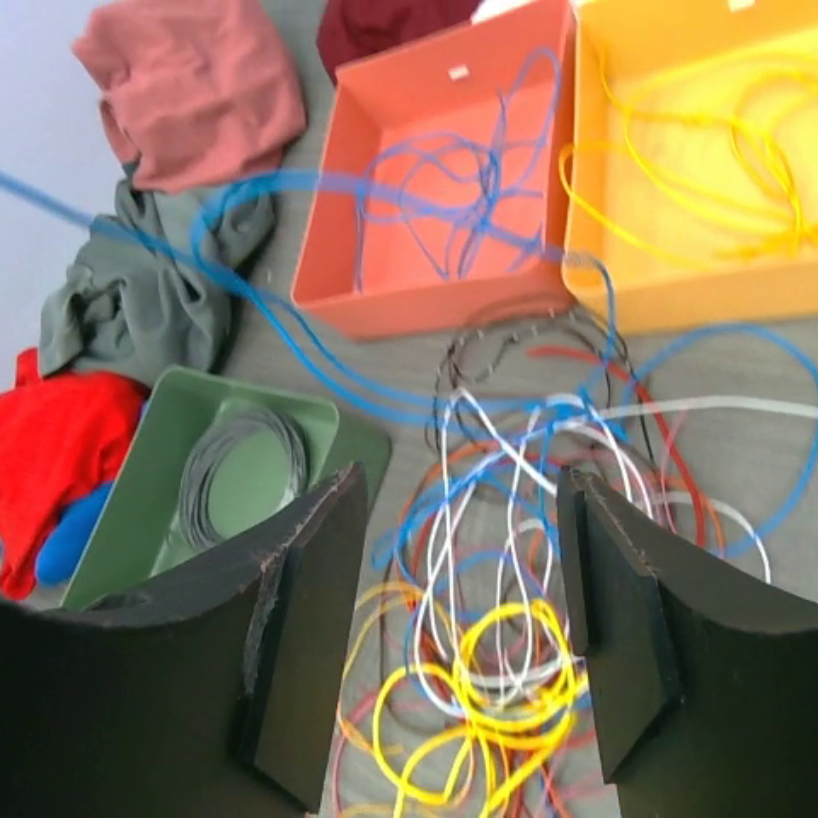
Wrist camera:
The fingertips would draw even with the green tray near (137, 544) after a forward move of 15.2 cm.
Measured against the claw, the green tray near (137, 544) lies left.
From the fingertips, the distance to the orange tray near (440, 84) comes to 42.9 cm.
To line up with the grey coil, the gripper must shift left.
